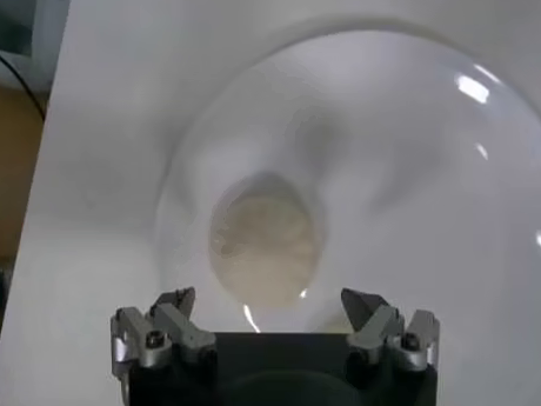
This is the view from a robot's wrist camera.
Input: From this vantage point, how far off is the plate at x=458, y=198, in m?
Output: About 0.311 metres.
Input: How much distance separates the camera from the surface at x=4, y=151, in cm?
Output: About 96.9 centimetres.
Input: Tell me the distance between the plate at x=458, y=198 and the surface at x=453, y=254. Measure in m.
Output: About 0.045 metres.
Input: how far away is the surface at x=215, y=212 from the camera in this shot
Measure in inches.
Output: About 11.4 inches.
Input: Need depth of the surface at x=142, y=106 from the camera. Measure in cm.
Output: About 29.2 centimetres.
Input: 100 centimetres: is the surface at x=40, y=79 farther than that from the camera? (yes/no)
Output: No.
